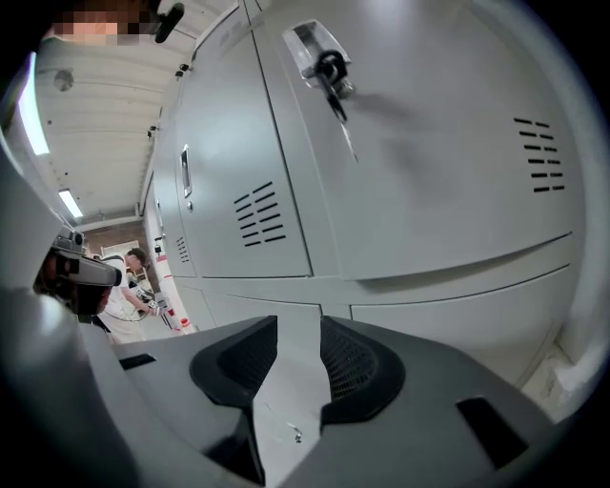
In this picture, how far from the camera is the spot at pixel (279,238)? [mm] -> Around 152 mm.
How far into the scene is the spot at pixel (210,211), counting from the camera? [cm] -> Around 20.5 cm.
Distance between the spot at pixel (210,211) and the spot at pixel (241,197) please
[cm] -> Around 8.2 cm.
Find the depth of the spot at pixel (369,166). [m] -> Around 0.088 m.
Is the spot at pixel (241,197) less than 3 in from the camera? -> No.
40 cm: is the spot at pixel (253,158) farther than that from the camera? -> No.
